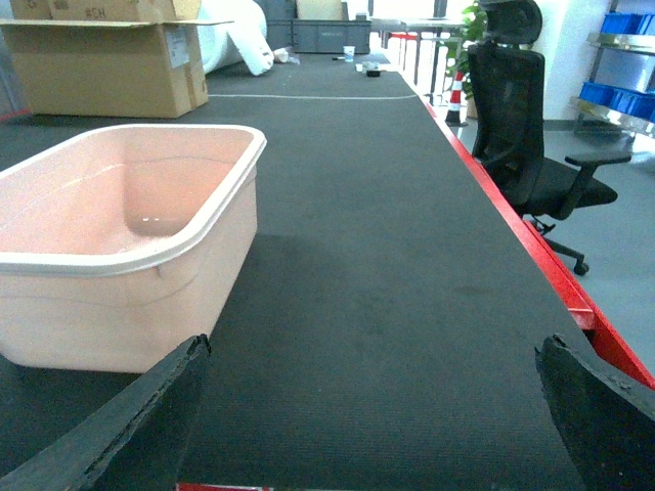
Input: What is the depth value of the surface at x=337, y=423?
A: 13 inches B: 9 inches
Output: A
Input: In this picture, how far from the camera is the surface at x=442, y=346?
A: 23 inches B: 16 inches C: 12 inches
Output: B
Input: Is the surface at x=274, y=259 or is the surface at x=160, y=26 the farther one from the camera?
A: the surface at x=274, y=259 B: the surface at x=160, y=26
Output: B
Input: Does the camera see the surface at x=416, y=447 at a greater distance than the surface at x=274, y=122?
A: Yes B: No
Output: B
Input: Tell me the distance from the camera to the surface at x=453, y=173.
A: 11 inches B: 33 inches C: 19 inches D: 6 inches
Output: B
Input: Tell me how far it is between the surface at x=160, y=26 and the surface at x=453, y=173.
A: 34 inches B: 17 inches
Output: A
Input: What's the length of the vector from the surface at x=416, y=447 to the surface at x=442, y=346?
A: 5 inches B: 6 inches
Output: A
